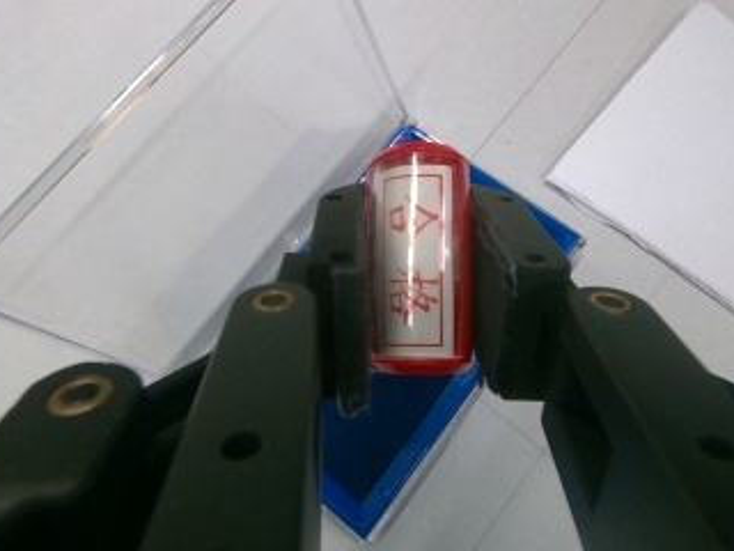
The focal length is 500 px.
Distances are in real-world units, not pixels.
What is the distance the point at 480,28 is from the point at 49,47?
0.204 metres

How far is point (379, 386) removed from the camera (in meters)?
0.177

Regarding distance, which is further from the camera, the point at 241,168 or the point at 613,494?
the point at 241,168

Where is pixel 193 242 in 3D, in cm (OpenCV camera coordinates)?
(-7.3, -1.4, 21.0)

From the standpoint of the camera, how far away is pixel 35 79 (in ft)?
0.768

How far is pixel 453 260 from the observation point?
101 mm

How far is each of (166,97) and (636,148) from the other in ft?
0.680

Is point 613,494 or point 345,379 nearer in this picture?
point 613,494

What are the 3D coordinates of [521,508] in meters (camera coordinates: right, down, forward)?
(0.056, 0.084, 0.176)

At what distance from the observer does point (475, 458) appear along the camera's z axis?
0.182 metres

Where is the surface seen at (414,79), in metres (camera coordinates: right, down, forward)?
(0.021, -0.088, 0.222)

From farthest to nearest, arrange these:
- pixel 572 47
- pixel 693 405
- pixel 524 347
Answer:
1. pixel 572 47
2. pixel 524 347
3. pixel 693 405

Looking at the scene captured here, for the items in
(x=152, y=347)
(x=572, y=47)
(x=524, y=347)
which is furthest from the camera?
(x=572, y=47)

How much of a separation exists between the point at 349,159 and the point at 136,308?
0.108m

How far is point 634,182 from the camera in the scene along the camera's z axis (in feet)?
0.657

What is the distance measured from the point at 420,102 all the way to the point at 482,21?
0.051 meters

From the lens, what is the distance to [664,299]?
19.1 centimetres

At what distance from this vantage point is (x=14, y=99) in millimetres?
232

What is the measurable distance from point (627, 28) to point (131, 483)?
0.256 m

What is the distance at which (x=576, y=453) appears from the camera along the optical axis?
7.5 centimetres

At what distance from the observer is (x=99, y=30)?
23.9cm

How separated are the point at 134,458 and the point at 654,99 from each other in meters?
0.233

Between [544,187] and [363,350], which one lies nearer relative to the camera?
[363,350]
